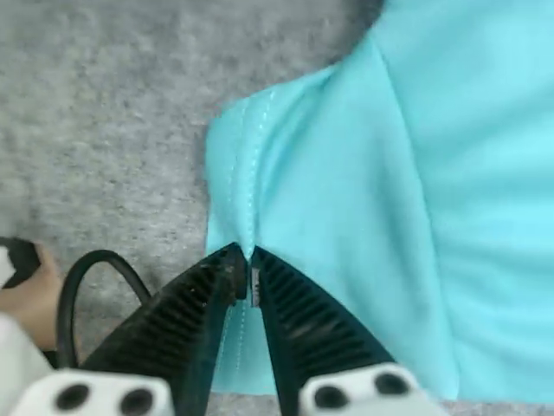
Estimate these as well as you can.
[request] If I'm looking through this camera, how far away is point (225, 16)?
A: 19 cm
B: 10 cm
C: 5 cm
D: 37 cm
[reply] B
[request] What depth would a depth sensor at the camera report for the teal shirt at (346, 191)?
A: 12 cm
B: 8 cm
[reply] A
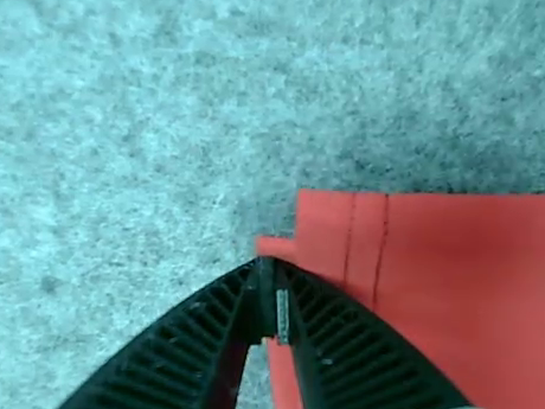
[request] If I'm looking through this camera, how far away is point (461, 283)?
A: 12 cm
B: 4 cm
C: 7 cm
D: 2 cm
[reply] A
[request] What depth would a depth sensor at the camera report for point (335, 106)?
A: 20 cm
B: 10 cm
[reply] B
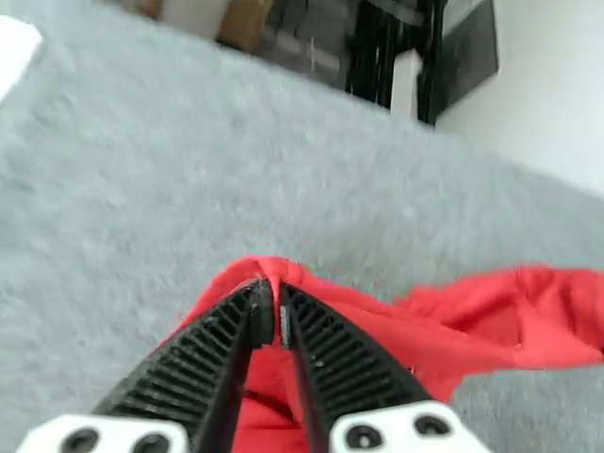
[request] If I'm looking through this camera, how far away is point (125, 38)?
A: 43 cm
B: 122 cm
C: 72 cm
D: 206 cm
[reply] A
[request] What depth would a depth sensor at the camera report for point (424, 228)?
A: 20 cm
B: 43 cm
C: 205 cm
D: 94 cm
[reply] B
